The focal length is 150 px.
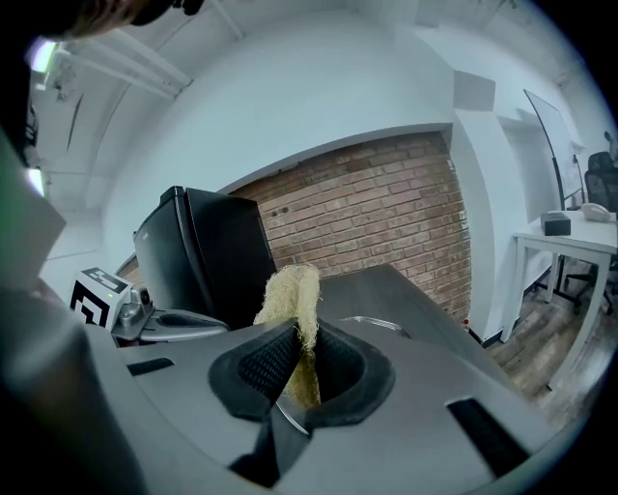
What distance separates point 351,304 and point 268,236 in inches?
23.85

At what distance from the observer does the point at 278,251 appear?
86.8 centimetres

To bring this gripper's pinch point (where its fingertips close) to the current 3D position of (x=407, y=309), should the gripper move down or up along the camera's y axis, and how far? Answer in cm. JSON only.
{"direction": "down", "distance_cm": 13.6}

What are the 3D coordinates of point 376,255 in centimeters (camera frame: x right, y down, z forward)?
(38.1, 6.9, 76.0)

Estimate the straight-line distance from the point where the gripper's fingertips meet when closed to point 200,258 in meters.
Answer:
0.323

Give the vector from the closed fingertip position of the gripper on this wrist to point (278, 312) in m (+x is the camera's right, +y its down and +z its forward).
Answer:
(-0.017, 0.004, 0.006)

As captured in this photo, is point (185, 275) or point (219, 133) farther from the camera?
point (219, 133)

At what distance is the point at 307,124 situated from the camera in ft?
1.993

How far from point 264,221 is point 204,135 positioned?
0.745 metres

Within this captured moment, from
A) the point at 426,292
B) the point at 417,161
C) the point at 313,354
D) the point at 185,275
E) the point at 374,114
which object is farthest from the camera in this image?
the point at 426,292

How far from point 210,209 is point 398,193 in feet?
2.817

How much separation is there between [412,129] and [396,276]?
0.764 meters

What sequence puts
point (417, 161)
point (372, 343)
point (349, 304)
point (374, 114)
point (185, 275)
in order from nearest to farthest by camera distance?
point (372, 343) → point (185, 275) → point (349, 304) → point (374, 114) → point (417, 161)

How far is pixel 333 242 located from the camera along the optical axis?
798 millimetres

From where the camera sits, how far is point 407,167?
66.6 cm

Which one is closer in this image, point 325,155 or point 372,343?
point 372,343

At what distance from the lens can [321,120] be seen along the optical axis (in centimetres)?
59.4

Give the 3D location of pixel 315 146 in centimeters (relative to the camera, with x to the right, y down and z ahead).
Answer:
(3.8, -46.2, 61.8)

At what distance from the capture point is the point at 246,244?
49.5 cm

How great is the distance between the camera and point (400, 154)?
2.175 feet

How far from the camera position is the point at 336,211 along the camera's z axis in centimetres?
77.5

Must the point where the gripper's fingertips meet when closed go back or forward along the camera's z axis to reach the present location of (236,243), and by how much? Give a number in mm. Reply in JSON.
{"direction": "forward", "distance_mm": 337}

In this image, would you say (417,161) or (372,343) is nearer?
(372,343)

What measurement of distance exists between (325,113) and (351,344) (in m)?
0.877

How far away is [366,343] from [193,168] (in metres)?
1.190

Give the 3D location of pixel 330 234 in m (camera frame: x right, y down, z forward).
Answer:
(0.129, -0.049, 0.796)

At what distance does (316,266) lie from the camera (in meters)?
0.833
